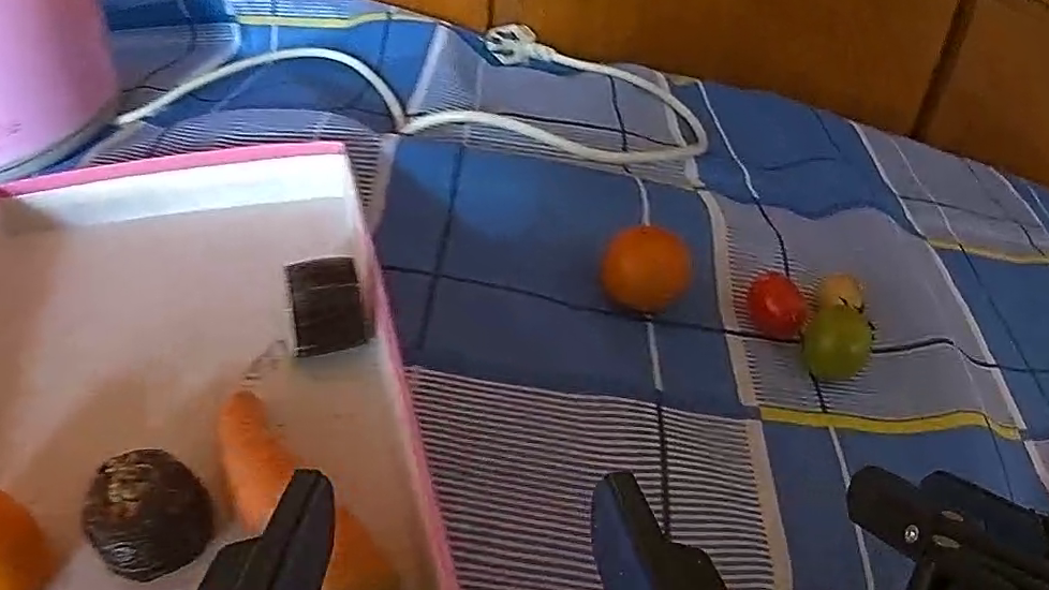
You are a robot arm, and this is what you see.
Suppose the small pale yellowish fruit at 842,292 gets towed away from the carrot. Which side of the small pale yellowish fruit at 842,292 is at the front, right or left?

right

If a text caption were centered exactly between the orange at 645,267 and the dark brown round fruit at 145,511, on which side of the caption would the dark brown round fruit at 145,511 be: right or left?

left

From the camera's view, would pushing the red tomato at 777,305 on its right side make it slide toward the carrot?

yes

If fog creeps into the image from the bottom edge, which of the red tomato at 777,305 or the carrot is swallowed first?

the carrot

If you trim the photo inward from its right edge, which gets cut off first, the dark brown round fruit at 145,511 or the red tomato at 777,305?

the red tomato

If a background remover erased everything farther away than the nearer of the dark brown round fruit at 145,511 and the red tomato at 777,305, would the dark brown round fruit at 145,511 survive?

yes

